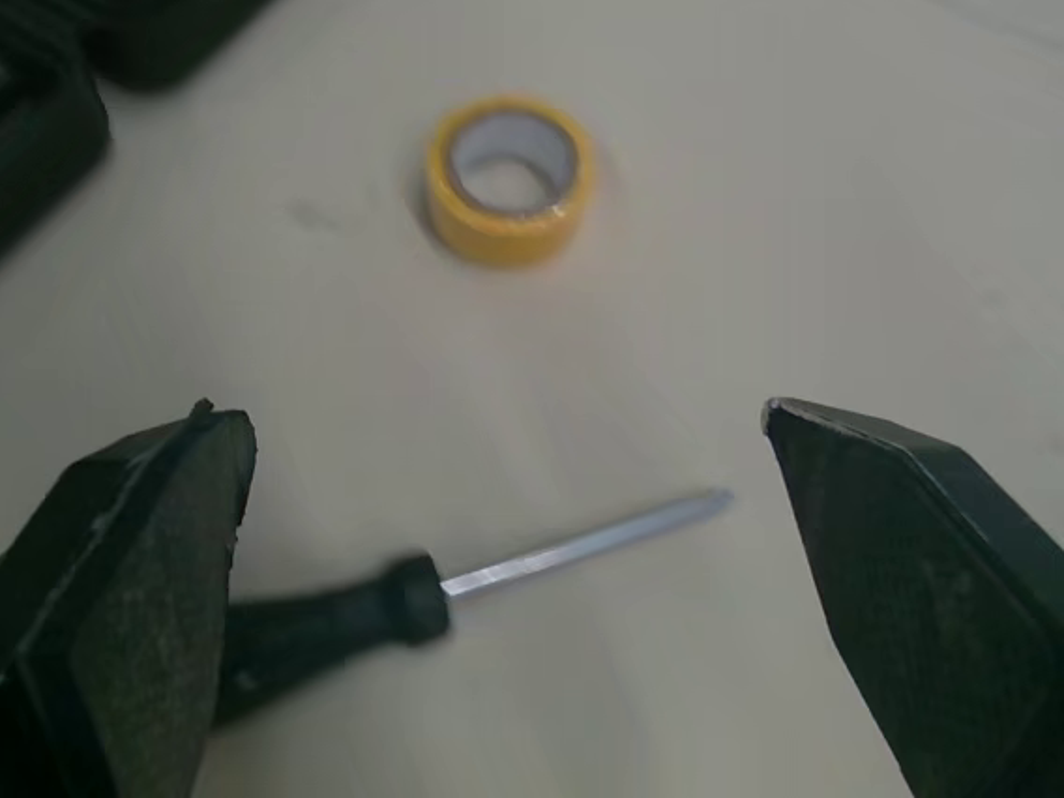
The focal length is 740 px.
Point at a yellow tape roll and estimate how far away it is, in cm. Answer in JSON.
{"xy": [508, 128], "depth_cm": 20.6}
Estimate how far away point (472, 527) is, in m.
0.163
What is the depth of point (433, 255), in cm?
19.5
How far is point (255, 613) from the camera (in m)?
0.152
